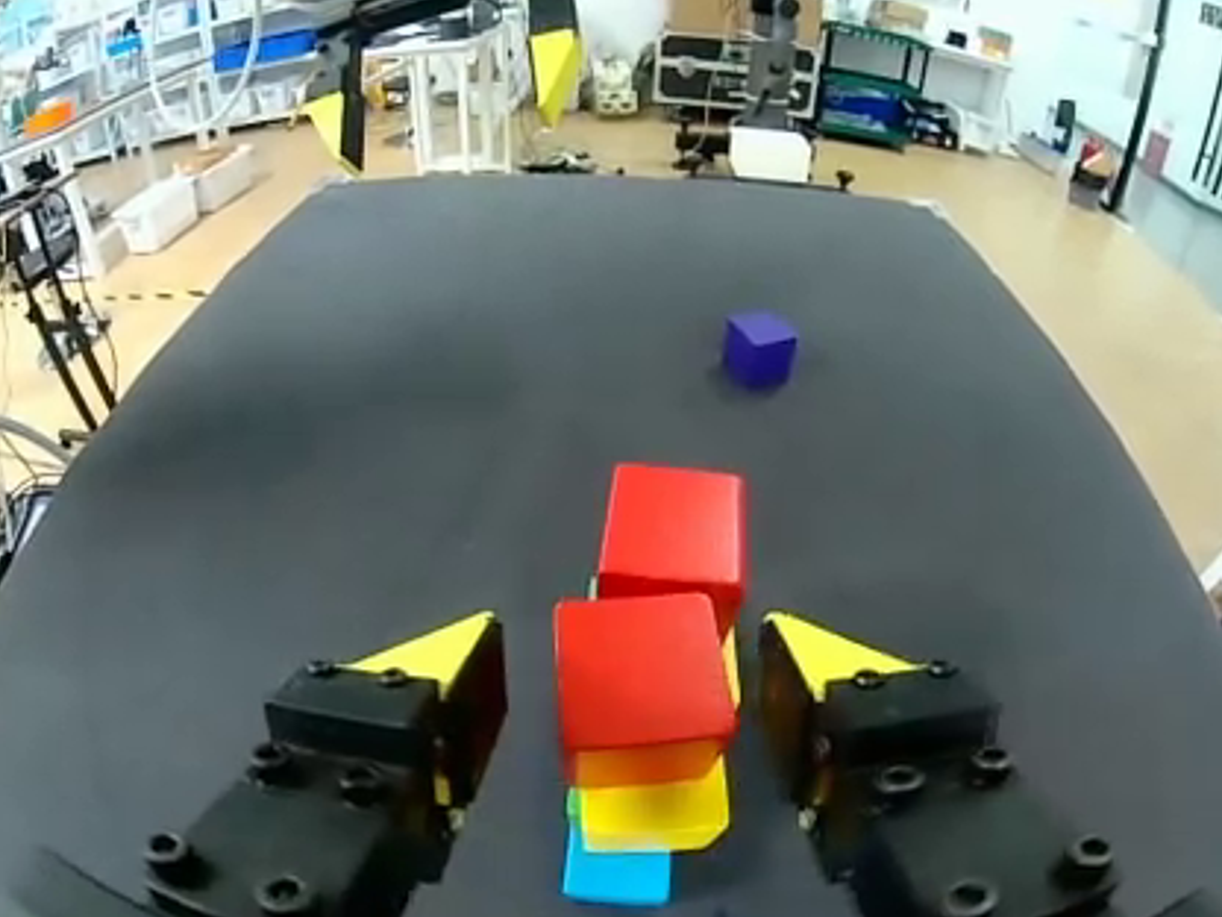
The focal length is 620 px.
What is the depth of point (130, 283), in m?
1.868
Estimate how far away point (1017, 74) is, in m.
3.634
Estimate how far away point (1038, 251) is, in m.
2.536
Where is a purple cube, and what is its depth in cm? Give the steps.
Pixel: (759, 345)
Edges: (760, 313), (760, 392)
Size in pixels = 392 - 313 = 79 px
Actual size ≈ 4.6 cm
Distance from the camera = focal length · actual size / size in pixels = 620 · 4.6 / 79 = 36.1 cm
